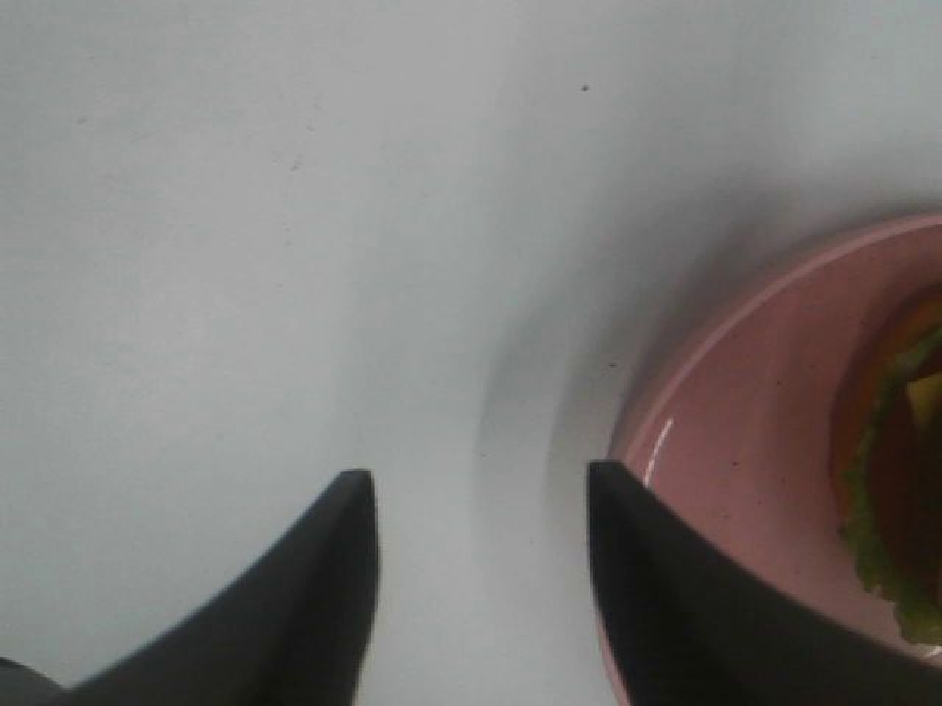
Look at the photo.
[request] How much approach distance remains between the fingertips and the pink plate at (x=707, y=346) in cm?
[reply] 10.4 cm
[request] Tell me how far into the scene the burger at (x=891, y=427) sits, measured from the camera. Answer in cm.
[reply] 21.7 cm
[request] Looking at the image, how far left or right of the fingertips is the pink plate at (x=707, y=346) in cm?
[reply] right 7.3 cm
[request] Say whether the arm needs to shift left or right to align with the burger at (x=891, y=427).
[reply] right
